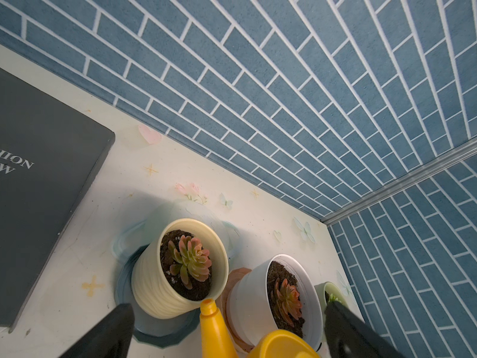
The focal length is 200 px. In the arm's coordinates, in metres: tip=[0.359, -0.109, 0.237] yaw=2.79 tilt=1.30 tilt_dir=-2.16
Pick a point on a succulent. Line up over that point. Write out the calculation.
Succulent: pixel (189, 260)
Spot straight below the gripper: (97, 352)
Gap right in the picture ~ 0.050 m
Gap up in the picture ~ 0.083 m
Picture right, in the arm's axes = (cos(yaw), sin(yaw)) = (cos(2.79), sin(2.79)) = (-0.939, 0.344)
Picture up, in the arm's axes = (-sin(yaw), cos(yaw)) = (-0.344, -0.939)
Move = gap right * picture right + gap up * picture up = 0.050 * (-0.939, 0.344) + 0.083 * (-0.344, -0.939) = (-0.076, -0.061) m
New position = tip + move = (0.359, -0.109) + (-0.076, -0.061) = (0.283, -0.170) m
Length of the move = sqrt((-0.076)**2 + (-0.061)**2) = 0.097 m
Already lined up (within 0.02 m)? 0.097 >= 0.02, so no
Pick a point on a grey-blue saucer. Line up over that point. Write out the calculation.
Grey-blue saucer: pixel (160, 328)
Spot straight below the gripper: (97, 352)
Gap right in the picture ~ 0.068 m
Gap up in the picture ~ 0.028 m
Picture right, in the arm's axes = (cos(yaw), sin(yaw)) = (cos(2.79), sin(2.79)) = (-0.939, 0.344)
Picture up, in the arm's axes = (-sin(yaw), cos(yaw)) = (-0.344, -0.939)
Move = gap right * picture right + gap up * picture up = 0.068 * (-0.939, 0.344) + 0.028 * (-0.344, -0.939) = (-0.073, -0.003) m
New position = tip + move = (0.359, -0.109) + (-0.073, -0.003) = (0.286, -0.112) m
Length of the move = sqrt((-0.073)**2 + (-0.003)**2) = 0.073 m
Already lined up (within 0.02 m)? 0.073 >= 0.02, so no
